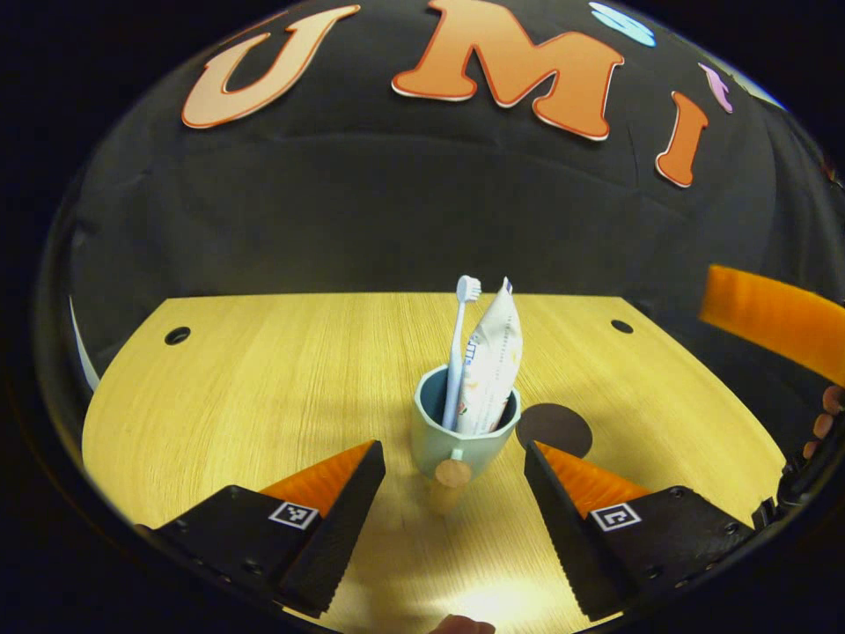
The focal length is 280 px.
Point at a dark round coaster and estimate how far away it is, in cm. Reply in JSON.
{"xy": [552, 425], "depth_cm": 32.0}
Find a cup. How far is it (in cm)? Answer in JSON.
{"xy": [439, 446], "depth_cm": 18.4}
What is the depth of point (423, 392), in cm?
21.7
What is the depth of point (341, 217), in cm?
40.0
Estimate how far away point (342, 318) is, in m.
0.46
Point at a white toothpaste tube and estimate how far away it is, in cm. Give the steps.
Position in the image: (494, 350)
Edge pixels: (465, 351), (518, 363)
Span in pixels = sqrt((518 - 465)^2 + (363 - 351)^2) = 54 px
Actual span ≈ 3.6 cm
Depth = focal length * actual span / span in pixels = 280 * 3.6 / 54 = 18.7 cm
